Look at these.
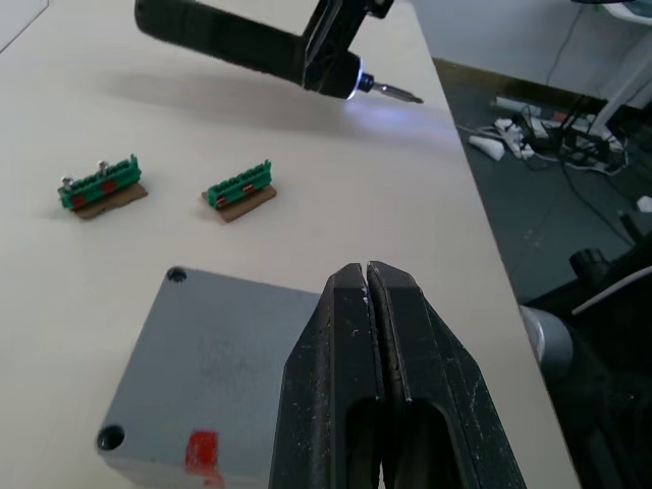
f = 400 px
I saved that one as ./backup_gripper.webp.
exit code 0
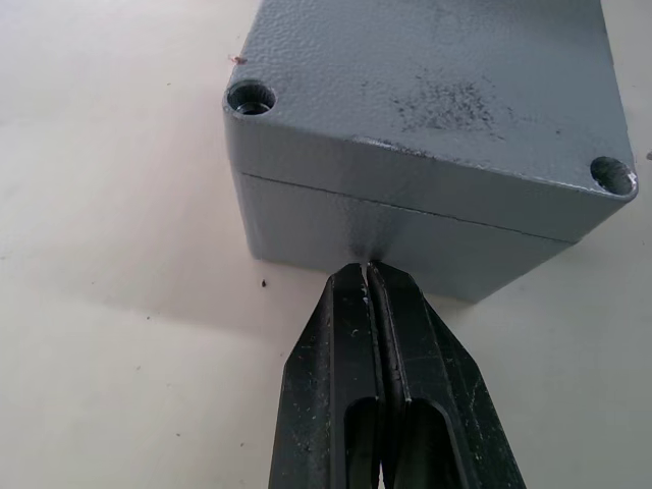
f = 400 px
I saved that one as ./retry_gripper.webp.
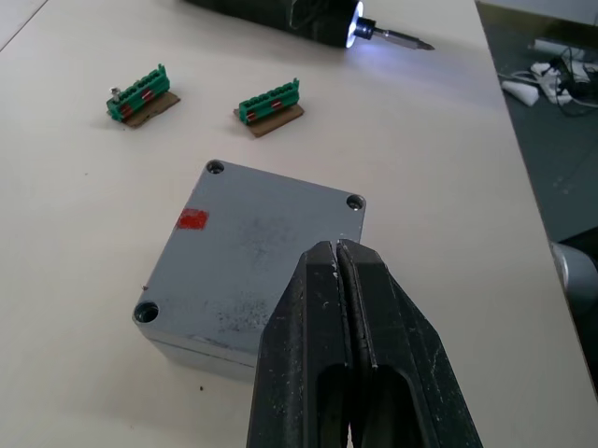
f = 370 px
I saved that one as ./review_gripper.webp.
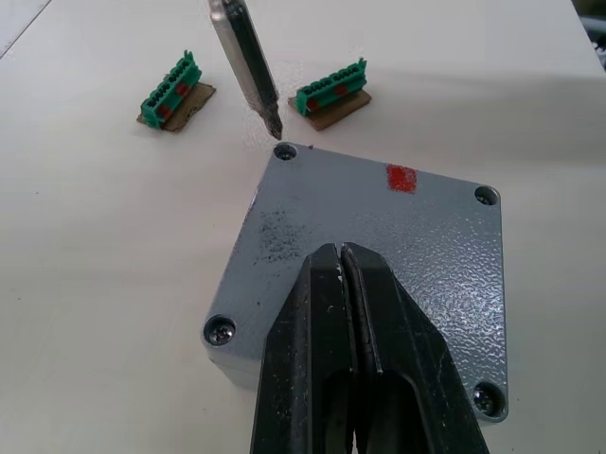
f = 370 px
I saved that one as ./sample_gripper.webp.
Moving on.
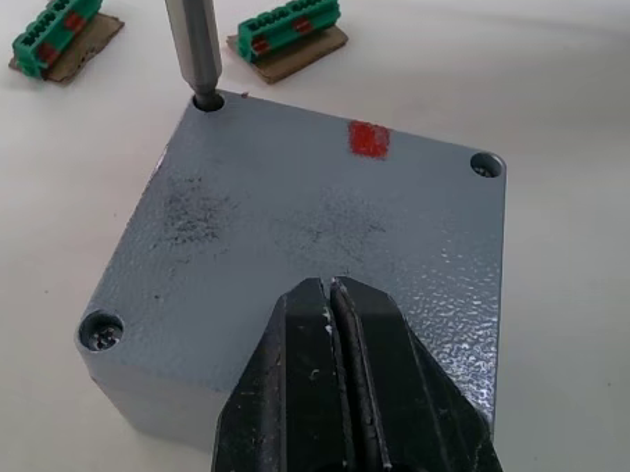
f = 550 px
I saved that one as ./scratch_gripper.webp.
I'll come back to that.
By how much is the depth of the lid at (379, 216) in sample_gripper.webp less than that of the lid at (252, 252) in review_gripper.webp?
2.3 cm
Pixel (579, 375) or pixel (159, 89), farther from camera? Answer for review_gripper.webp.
Pixel (159, 89)
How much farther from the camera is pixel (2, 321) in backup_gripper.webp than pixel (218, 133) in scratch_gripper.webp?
5.9 cm
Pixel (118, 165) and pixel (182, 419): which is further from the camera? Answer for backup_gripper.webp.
Pixel (118, 165)
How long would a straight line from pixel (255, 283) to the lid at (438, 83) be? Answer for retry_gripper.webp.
6.4 cm
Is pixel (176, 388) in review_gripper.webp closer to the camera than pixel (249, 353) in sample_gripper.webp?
No
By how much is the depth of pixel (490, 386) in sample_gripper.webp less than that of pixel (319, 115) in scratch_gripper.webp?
3.9 cm
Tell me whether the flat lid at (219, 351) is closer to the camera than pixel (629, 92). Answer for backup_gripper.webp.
Yes
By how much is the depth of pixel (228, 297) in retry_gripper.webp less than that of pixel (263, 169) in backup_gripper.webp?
15.4 cm
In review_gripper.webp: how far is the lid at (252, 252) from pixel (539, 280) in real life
16.5 cm
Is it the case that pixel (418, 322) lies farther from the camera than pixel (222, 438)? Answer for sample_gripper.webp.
No
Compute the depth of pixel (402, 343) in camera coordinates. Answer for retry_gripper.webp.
6.8 cm
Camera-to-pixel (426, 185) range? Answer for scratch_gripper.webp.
12.0 cm
